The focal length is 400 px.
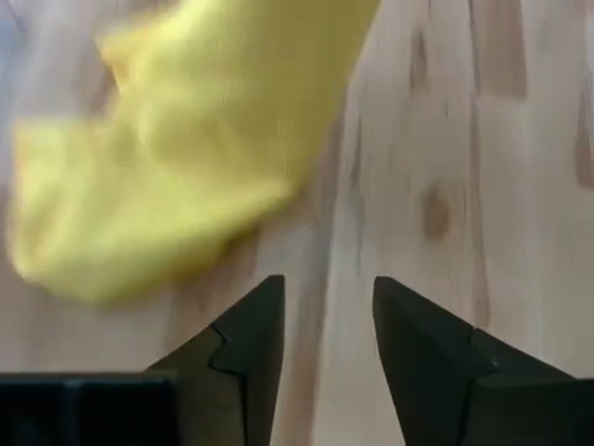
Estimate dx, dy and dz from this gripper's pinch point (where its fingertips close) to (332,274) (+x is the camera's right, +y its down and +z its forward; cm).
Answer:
(1.0, 1.0, 12.6)

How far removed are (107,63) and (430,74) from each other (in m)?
0.222

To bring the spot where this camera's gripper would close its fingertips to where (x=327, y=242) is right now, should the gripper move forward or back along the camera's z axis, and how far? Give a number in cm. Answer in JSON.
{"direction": "forward", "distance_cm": 13.2}

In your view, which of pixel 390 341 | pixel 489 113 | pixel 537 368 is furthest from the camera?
pixel 489 113

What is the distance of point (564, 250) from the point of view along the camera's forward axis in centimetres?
25.1

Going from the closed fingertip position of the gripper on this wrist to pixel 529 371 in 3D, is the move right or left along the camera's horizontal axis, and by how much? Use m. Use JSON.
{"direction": "right", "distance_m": 0.024}

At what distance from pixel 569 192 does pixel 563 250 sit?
4.2 centimetres

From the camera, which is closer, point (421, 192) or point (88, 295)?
point (88, 295)

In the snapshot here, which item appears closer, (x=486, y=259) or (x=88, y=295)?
(x=88, y=295)

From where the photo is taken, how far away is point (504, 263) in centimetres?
24.6

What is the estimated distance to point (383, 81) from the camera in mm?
281

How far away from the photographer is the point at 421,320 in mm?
77

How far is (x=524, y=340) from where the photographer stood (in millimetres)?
232

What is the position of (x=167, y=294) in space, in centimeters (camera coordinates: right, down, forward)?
(-7.3, 4.0, 22.5)

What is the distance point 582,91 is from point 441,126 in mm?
117

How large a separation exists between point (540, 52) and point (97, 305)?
1.148 ft

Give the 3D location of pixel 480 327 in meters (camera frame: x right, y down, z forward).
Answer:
(0.108, 0.061, 0.233)

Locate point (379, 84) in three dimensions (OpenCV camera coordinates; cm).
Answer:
(5.7, -9.6, 27.9)

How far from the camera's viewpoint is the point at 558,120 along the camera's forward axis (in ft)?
0.921

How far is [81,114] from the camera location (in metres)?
0.256

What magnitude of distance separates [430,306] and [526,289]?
0.194 metres

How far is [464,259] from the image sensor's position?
0.802ft

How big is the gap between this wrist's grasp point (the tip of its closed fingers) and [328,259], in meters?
0.129

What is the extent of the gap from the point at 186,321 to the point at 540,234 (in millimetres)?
224

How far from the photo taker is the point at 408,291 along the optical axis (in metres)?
0.093

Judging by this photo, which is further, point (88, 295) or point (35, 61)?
point (35, 61)

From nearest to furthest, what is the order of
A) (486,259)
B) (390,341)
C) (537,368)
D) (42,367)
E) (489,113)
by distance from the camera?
(537,368) < (390,341) < (42,367) < (486,259) < (489,113)
